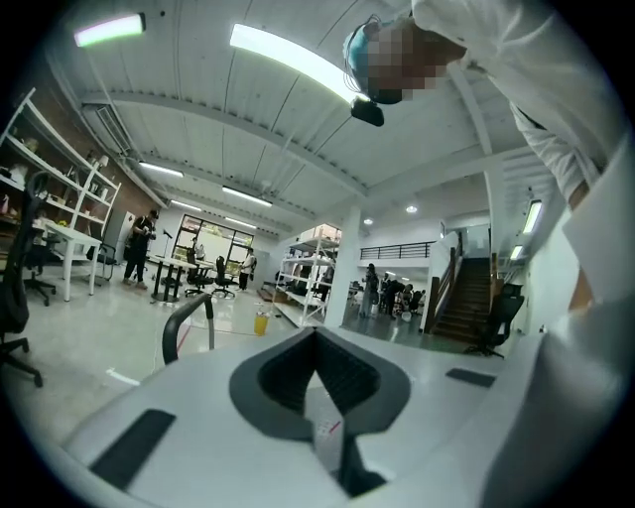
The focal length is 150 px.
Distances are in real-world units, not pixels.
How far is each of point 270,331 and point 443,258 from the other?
4.48m

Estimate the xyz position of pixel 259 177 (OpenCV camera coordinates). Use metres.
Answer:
(-1.183, -1.585, 2.747)

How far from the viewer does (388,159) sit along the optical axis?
1.76 meters

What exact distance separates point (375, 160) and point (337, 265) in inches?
71.56

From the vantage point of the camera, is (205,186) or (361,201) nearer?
(361,201)

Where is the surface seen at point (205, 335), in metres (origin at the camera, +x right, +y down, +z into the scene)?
(-1.360, 0.992, 1.446)

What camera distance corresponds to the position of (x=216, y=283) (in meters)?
3.41

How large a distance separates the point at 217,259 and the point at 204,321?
6.996ft

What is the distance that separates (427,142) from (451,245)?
4.62 m

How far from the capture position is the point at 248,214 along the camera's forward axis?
14.808 feet

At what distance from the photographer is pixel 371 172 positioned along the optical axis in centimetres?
211.5

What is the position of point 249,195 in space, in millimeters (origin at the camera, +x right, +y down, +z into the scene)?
(-1424, -1234, 2868)

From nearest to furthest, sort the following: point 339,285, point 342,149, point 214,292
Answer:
point 342,149 < point 339,285 < point 214,292

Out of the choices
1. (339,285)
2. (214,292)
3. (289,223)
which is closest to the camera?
(339,285)

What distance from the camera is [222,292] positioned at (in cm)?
390.9

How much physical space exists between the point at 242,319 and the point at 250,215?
336.0 cm

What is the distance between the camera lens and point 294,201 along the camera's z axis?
11.892 ft

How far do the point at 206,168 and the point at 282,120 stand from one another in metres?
2.19

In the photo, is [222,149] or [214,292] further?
[214,292]

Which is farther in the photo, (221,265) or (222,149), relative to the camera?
(221,265)

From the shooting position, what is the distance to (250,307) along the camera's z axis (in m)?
3.33

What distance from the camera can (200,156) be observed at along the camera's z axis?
2.13m

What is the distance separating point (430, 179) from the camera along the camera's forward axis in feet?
5.24
